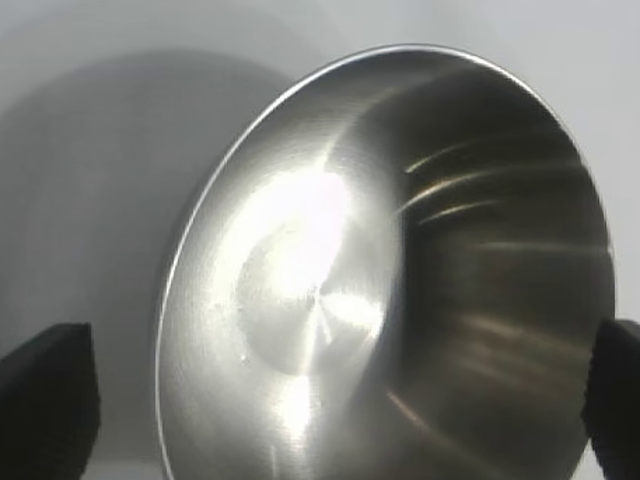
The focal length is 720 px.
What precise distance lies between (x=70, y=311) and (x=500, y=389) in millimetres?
185

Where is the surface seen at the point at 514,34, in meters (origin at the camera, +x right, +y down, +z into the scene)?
(0.108, -0.115, 0.395)

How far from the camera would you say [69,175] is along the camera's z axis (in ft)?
0.987

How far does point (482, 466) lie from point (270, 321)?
0.360ft

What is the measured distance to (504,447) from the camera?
30.5 centimetres

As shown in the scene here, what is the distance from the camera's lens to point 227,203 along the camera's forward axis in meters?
0.310

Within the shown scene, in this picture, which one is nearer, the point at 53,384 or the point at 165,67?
the point at 53,384

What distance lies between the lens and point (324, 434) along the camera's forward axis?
331 mm

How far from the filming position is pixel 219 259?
1.029 ft

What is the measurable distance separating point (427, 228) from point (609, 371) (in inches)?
8.95

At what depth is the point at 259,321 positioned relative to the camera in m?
0.328

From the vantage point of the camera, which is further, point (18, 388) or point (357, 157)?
point (357, 157)

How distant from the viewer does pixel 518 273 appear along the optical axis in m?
0.318

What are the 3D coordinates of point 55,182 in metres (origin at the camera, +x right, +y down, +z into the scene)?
(-0.107, -0.024, 0.299)

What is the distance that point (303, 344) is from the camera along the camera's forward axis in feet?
1.111

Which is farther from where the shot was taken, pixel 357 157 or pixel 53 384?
pixel 357 157

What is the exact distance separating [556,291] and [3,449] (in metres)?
0.254

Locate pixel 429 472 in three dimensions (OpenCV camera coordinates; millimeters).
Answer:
(47, 99, 314)

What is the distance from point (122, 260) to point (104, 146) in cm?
4.9

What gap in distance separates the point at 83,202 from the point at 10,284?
0.139 ft

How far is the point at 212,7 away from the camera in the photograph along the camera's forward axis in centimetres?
32.7
